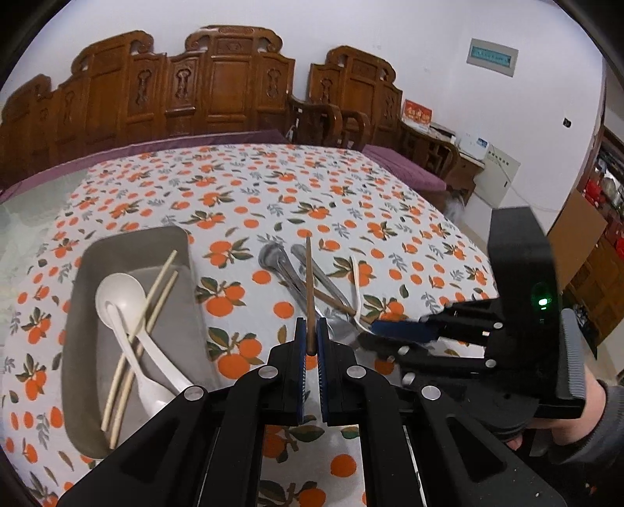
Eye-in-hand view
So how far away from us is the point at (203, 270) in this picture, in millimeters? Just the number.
253
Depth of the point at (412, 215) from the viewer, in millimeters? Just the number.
470
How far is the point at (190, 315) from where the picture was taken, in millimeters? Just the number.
207
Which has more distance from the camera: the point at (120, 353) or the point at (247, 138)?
point at (247, 138)
